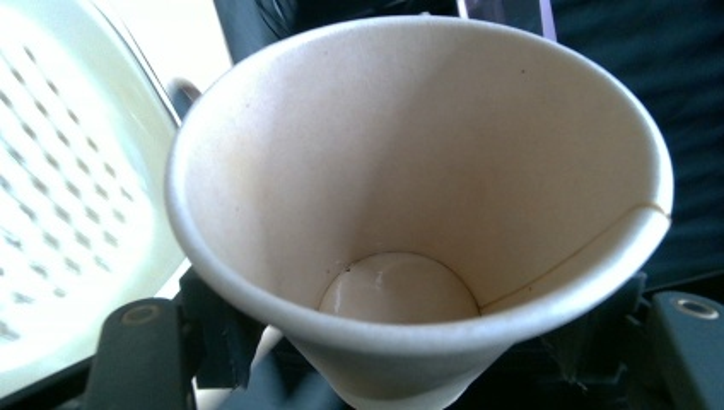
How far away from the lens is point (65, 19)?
0.818 ft

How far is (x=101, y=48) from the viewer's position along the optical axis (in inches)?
10.62

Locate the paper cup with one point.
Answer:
(410,187)

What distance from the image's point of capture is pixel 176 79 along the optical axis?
0.34m

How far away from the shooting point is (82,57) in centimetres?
25.8

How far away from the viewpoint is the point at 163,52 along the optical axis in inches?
12.81

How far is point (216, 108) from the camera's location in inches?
2.88

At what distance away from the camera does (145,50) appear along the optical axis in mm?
308

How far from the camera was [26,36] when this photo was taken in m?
0.23
